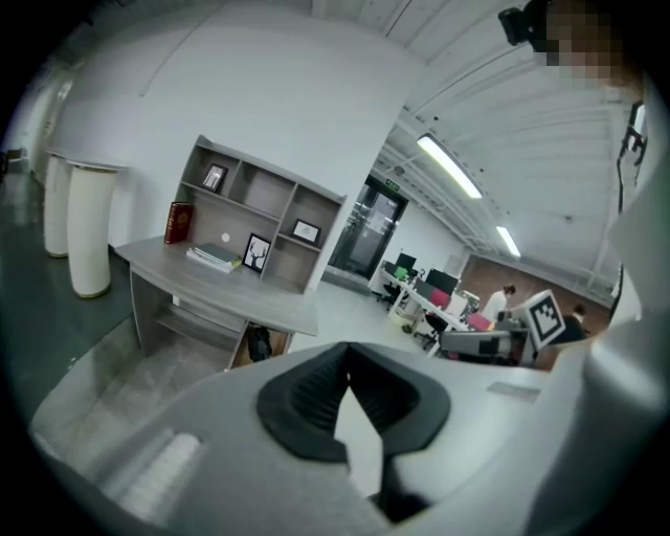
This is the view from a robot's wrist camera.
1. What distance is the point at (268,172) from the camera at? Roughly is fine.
31 in
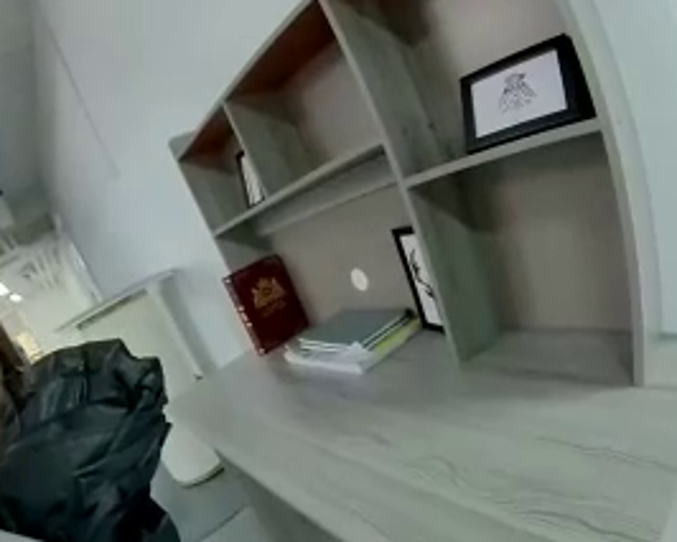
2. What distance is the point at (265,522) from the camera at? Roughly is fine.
37 in
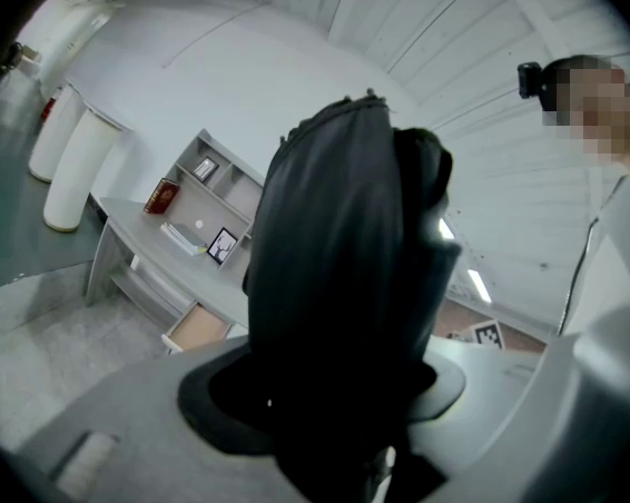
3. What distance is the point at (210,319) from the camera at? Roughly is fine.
27 in
